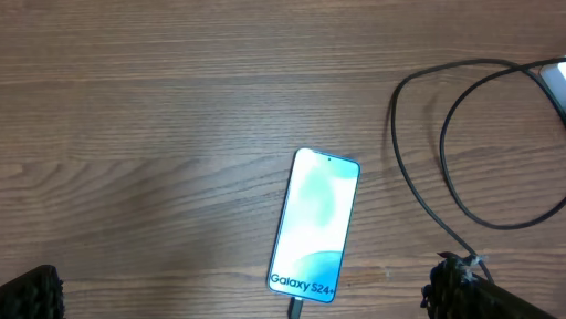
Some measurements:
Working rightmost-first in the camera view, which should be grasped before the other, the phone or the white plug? the white plug
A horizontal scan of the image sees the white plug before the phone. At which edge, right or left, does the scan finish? left
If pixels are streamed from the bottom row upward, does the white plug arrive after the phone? yes
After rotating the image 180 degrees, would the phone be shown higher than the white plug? yes
